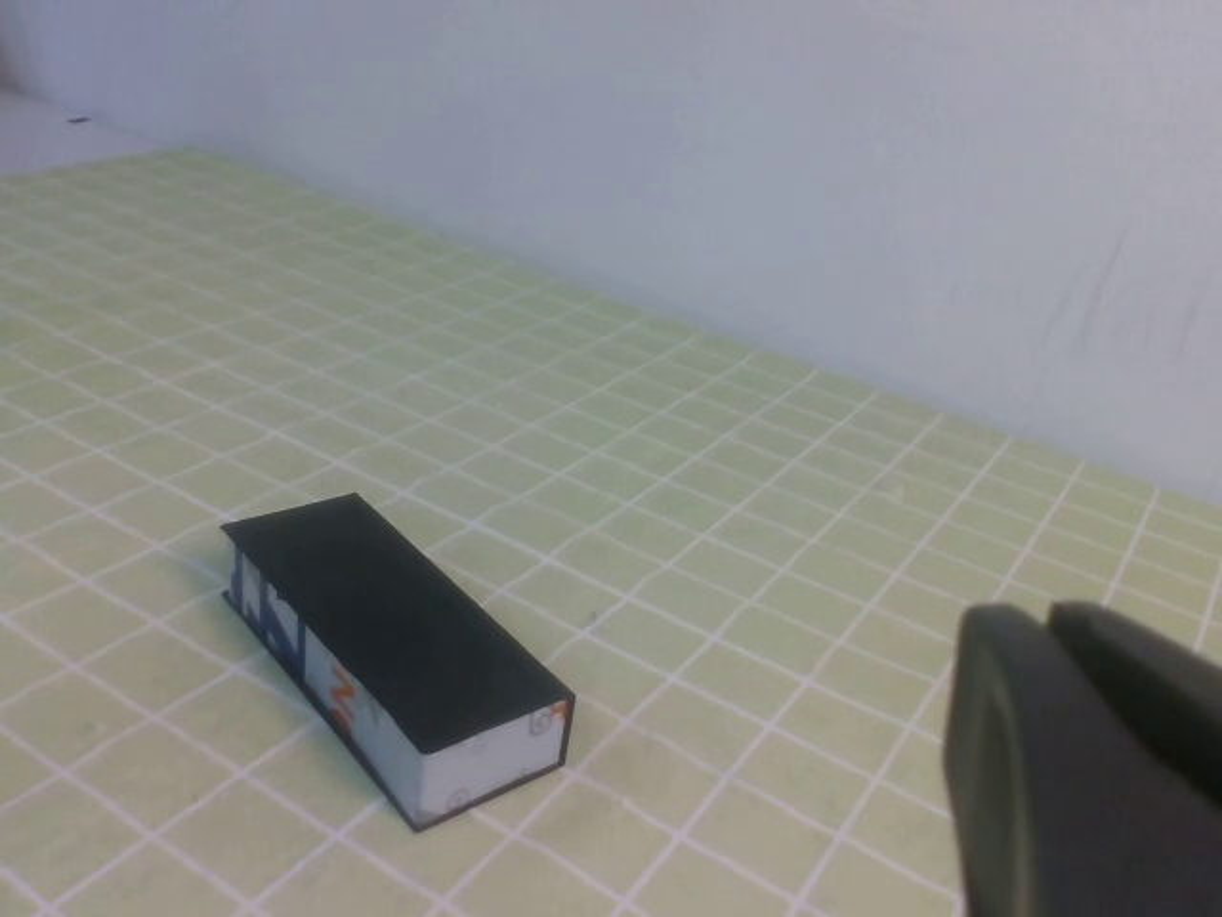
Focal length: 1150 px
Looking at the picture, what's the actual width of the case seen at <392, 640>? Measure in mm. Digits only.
74
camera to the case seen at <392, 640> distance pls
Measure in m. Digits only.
0.461
